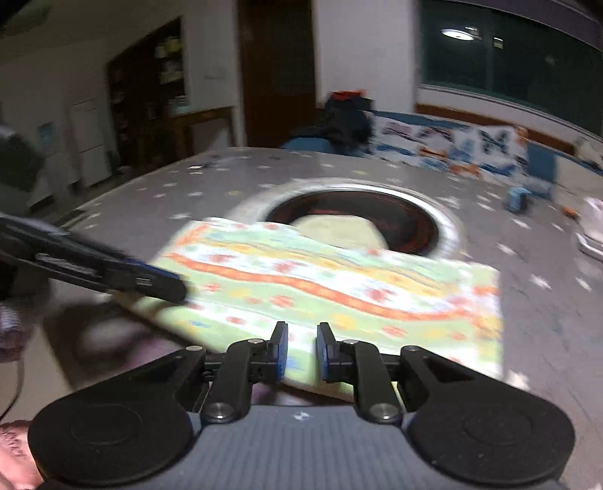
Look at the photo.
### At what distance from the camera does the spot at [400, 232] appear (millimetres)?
331

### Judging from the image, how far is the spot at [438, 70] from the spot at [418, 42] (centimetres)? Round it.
44

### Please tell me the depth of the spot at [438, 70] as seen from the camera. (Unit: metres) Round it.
2.01

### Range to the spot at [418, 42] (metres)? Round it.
1.71

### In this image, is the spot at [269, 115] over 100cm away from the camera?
yes

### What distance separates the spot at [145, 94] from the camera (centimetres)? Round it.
304

